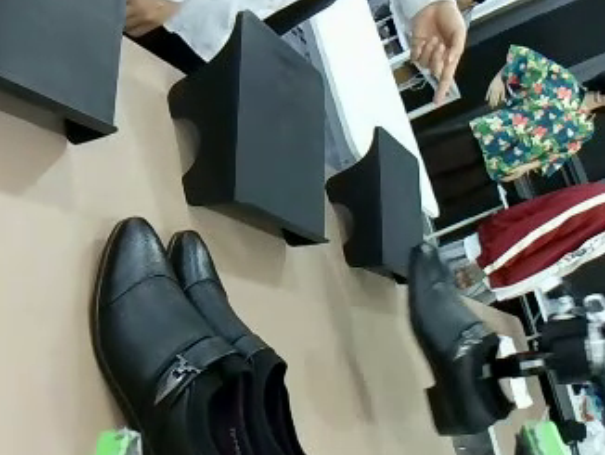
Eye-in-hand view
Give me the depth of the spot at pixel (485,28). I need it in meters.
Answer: 5.486 m
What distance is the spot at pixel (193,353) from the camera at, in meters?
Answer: 0.521 m
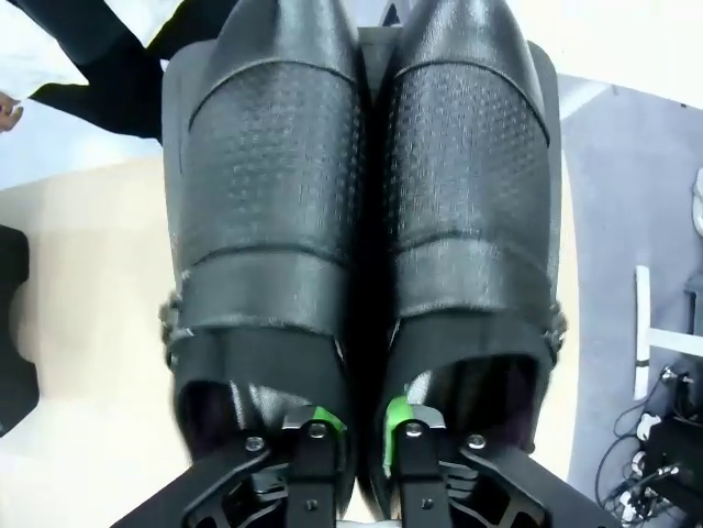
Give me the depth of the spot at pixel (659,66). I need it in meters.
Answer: 0.326 m
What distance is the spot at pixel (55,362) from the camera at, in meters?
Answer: 0.285 m
